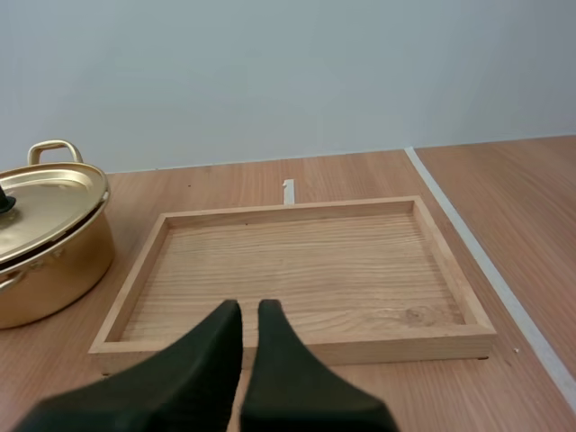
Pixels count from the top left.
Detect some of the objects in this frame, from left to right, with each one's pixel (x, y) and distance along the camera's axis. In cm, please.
- gold pot: [56, 238], 25.1 cm
- wooden tray: [370, 281], 27.5 cm

